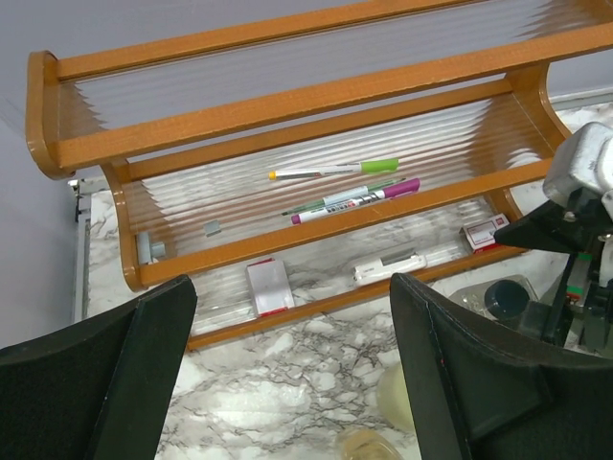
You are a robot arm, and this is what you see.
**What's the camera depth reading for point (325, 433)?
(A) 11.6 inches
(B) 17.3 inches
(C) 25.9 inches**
B

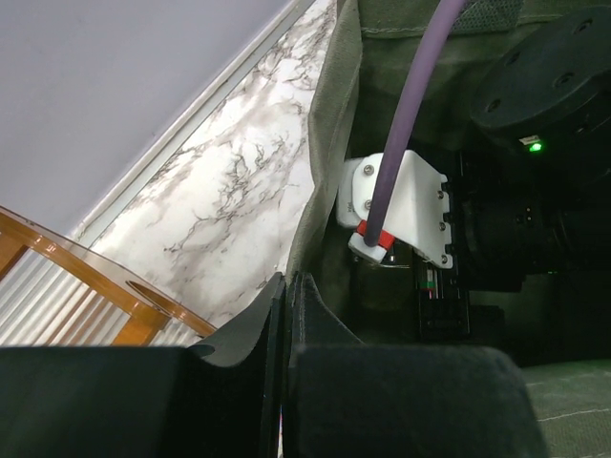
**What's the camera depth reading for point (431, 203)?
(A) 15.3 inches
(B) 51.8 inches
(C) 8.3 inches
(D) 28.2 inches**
C

